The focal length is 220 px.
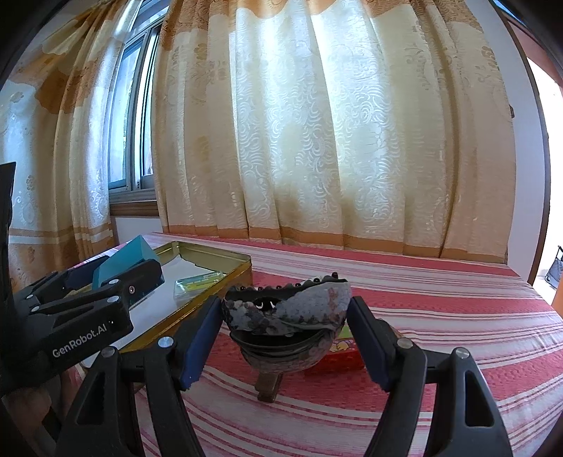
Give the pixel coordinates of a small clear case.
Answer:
[196, 285]

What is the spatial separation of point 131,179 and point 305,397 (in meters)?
1.062

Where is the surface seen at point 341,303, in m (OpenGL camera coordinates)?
(0.028, -0.030, -0.101)

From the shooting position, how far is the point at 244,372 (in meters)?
0.185

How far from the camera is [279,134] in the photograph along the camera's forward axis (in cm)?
50.1

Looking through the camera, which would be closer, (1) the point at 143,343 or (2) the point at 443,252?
(1) the point at 143,343

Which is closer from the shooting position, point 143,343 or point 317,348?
point 317,348

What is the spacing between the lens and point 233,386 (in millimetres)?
166

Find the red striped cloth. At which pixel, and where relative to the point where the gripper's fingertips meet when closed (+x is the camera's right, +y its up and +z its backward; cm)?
(439,316), offset (22.7, -7.2, -11.4)

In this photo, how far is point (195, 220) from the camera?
1.989 ft

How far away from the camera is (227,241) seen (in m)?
0.577

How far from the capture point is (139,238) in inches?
6.04

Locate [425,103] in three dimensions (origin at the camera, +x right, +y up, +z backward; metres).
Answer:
(0.317, 0.313, -0.331)

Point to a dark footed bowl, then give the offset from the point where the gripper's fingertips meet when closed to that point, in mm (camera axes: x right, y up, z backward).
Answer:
(289, 316), offset (1, 2, 33)

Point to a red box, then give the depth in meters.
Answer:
(337,355), 0.174 meters

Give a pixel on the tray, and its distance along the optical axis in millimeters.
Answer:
(218,258), 372 millimeters

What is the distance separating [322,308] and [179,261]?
0.387 metres

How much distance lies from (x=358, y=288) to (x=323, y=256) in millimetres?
152

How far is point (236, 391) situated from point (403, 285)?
31.7cm

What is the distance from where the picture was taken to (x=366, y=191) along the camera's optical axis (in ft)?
1.487

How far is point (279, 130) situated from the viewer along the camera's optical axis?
499mm

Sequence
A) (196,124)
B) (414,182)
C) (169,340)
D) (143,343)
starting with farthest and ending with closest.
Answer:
(196,124) → (414,182) → (143,343) → (169,340)
